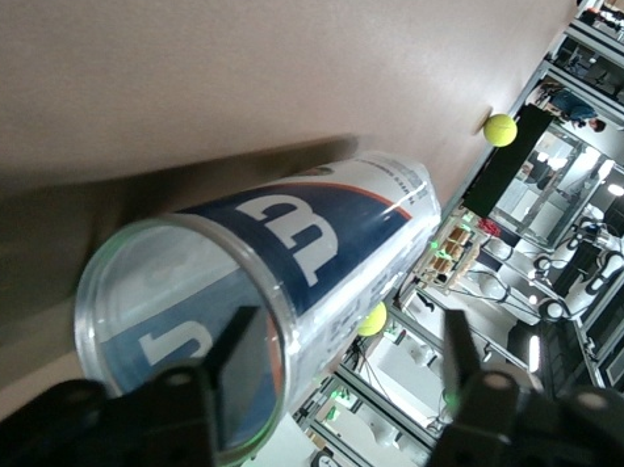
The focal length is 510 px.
In the wrist camera, up or down from the end effector centerline, how far is the can at pixel [313, 232]? A rough figure will do. up: 36mm
Lateral offset, tool tip to the can at pixel [313, 232]? A rough figure will do. left: 14mm
How far does the hand need to go straight ahead to be even with the can at pixel [313, 232]? A rough figure will do. 12mm
